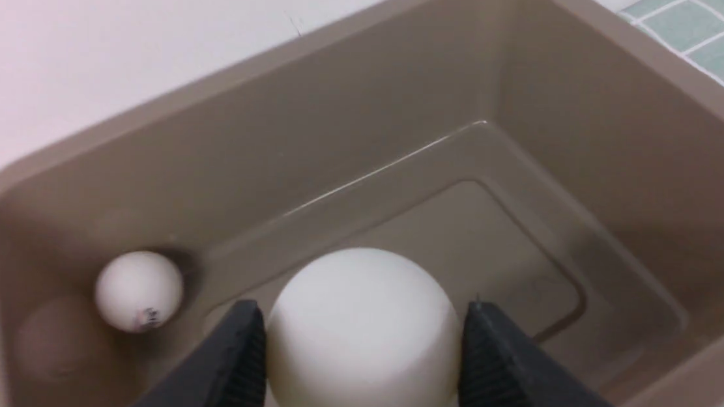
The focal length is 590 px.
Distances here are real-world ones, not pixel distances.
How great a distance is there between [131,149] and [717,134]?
255 millimetres

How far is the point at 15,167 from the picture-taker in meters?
0.269

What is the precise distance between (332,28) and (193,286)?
0.163 metres

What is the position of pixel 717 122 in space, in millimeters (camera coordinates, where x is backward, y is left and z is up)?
(-236, -141, 32)

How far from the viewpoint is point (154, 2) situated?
10.15 inches

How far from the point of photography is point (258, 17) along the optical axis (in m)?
0.290

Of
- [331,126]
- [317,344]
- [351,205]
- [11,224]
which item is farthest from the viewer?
[351,205]

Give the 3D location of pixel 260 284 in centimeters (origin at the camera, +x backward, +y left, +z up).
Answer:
(-33.2, 5.7, -4.6)

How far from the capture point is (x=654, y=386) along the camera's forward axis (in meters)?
0.191

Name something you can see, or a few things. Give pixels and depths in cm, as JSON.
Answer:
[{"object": "held ball", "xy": [363, 336], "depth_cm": 10.5}, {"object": "box", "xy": [246, 98], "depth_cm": 29.4}]

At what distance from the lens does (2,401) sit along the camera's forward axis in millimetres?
207

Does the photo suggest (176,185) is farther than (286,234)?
No

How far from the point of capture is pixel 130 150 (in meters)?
0.280

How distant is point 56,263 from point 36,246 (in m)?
0.015

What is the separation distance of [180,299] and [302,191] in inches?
3.61

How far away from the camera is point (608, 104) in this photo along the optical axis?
27.9cm

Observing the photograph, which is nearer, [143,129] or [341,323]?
[341,323]

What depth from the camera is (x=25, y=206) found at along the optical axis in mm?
270
